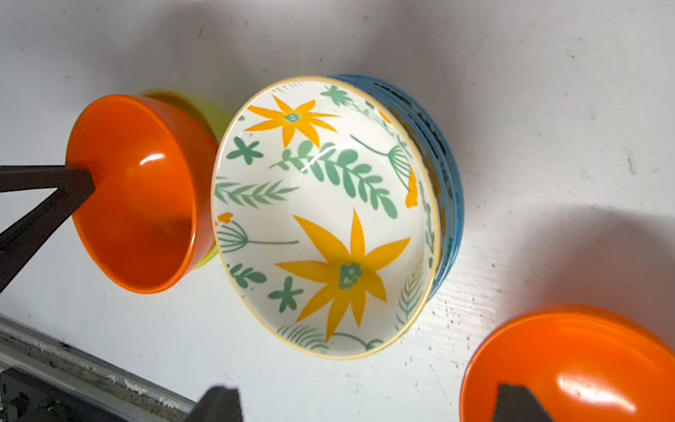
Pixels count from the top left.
Question: How far is the spot at (538, 104) from the spot at (540, 205) (centimeters)?
Answer: Just about 5.2 centimeters.

Question: How far is the spot at (39, 142) from the spot at (577, 223) (centimeters)?
Answer: Just about 46.4 centimeters.

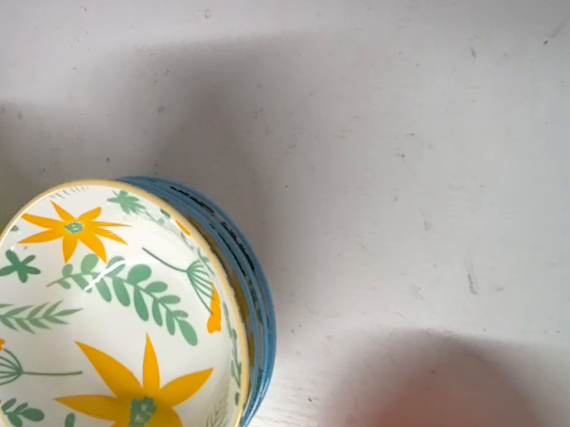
Question: How far is the spot at (75, 156) from the spot at (429, 261) (centimeters)?
Answer: Just about 19.0 centimeters.

Question: How far is the spot at (23, 158) from the spot at (273, 403) (centimeters)?
Answer: Just about 19.4 centimeters.

